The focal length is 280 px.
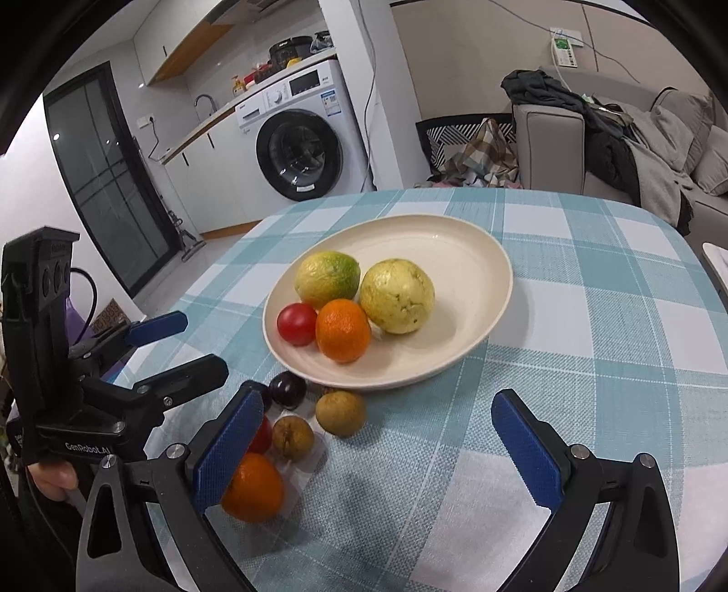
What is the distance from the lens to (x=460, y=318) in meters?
0.19

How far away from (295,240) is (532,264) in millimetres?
299

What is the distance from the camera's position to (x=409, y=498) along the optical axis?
0.389 feet

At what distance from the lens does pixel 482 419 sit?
140mm

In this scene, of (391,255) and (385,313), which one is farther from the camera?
(391,255)

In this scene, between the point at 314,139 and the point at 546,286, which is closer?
the point at 546,286

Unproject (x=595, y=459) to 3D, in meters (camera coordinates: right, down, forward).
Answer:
(0.063, 0.041, 0.054)

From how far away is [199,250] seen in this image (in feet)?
6.58

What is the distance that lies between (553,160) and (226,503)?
0.95m

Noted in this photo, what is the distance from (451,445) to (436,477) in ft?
0.07

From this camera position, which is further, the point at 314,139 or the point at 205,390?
the point at 314,139

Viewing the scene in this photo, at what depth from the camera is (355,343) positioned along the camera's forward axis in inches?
6.61

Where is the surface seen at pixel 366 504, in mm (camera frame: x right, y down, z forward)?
(-5, 98, 121)

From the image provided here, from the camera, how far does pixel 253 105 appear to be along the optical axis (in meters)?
0.95

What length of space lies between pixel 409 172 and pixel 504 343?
4.024ft

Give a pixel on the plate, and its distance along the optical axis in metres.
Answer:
[473,269], 0.217 metres

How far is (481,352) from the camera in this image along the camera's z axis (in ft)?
0.56

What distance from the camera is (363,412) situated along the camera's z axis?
0.472 ft
